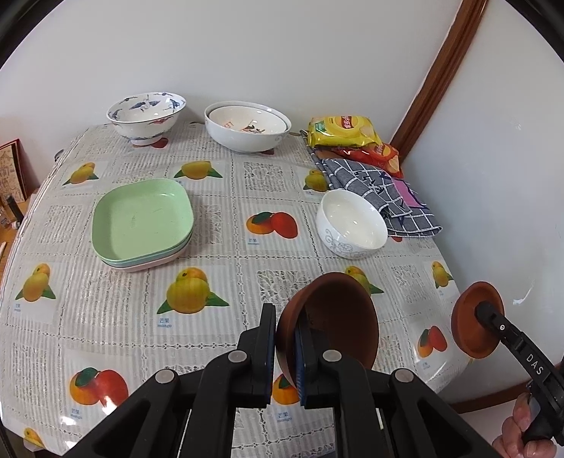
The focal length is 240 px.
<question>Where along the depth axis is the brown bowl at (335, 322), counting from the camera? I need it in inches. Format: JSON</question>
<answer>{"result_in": 5.2}</answer>
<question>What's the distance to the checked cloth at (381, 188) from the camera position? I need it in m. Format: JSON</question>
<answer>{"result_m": 0.501}</answer>
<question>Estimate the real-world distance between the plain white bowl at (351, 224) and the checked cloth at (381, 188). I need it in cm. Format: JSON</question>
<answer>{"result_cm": 17.4}</answer>
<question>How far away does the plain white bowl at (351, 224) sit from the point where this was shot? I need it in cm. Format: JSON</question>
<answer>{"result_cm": 39.8}</answer>
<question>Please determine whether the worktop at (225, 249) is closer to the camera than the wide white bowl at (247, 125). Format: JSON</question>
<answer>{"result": true}</answer>
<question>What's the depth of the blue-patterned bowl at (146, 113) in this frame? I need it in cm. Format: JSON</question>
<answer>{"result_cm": 45.4}</answer>
